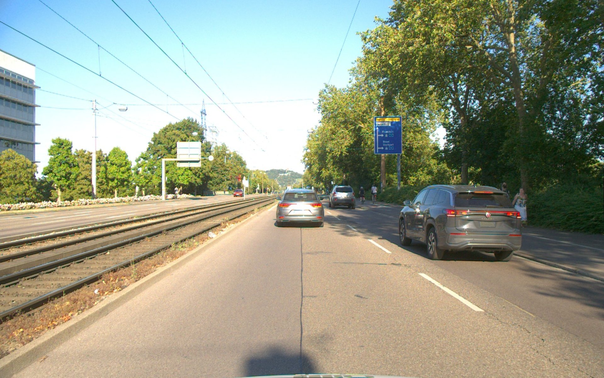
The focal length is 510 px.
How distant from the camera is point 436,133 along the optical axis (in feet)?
191

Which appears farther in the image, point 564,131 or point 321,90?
point 321,90

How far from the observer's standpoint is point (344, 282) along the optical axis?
8.29 meters

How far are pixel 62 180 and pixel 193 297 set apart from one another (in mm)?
50635

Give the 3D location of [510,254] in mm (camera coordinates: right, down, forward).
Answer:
(4094, 1313, 10231)

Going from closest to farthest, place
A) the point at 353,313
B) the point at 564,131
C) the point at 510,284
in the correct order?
the point at 353,313
the point at 510,284
the point at 564,131

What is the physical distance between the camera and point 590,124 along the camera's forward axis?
20.4m

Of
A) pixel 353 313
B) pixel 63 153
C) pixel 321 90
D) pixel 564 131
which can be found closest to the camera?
pixel 353 313

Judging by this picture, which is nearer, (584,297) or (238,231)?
(584,297)

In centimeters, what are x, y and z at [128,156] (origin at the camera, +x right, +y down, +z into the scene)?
(-2331, -370, 6646)

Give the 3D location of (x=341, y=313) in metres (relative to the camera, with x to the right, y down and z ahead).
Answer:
(0.42, 1.49, 6.24)

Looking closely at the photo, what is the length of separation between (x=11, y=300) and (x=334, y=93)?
2131 inches

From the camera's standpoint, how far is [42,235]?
17622mm

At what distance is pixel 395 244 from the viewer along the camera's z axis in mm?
14079

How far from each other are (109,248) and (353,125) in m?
48.8

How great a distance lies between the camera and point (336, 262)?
34.3 ft

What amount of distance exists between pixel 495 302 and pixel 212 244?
7.96m

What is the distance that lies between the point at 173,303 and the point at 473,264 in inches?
258

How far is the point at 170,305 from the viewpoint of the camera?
21.4ft

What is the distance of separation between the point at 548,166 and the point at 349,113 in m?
37.4

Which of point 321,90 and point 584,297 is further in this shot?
point 321,90

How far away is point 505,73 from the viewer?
30365 millimetres

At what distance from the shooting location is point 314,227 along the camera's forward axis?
1942cm
